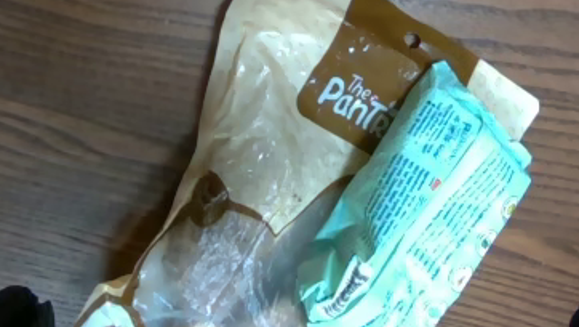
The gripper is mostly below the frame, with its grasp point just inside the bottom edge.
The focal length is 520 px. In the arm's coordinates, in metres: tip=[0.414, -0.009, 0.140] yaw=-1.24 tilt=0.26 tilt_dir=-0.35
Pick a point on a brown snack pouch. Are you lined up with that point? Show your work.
Brown snack pouch: at (325, 53)
Spot straight below the gripper: (242, 145)
Gap right in the image ≈ 0.035 m
Gap up in the image ≈ 0.034 m
Image right, in the arm's axes = (cos(yaw), sin(yaw)) = (cos(-1.24), sin(-1.24)) = (0.325, -0.946)
Image up, in the arm's axes = (-sin(yaw), cos(yaw)) = (0.946, 0.325)
Move = gap right × image right + gap up × image up = 0.035 × (0.325, -0.946) + 0.034 × (0.946, 0.325) = (0.044, -0.022) m
New position = tip + move = (0.414, -0.009) + (0.044, -0.022) = (0.458, -0.031) m
Distance to move = √(0.044² + (-0.022)²) = 0.049 m
Lined up (within 0.02 m)? 0.049 ≥ 0.02, so no
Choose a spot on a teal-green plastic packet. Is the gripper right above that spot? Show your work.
Teal-green plastic packet: at (439, 188)
Spot straight below the gripper: (242, 145)
Gap right in the image ≈ 0.079 m
Gap up in the image ≈ -0.019 m
Image right, in the arm's axes = (cos(yaw), sin(yaw)) = (cos(-1.24), sin(-1.24)) = (0.325, -0.946)
Image up, in the arm's axes = (-sin(yaw), cos(yaw)) = (0.946, 0.325)
Move = gap right × image right + gap up × image up = 0.079 × (0.325, -0.946) + (-0.019) × (0.946, 0.325) = (0.008, -0.081) m
New position = tip + move = (0.414, -0.009) + (0.008, -0.081) = (0.422, -0.090) m
Distance to move = √(0.008² + (-0.081)²) = 0.081 m
Lined up (within 0.02 m)? 0.081 ≥ 0.02, so no
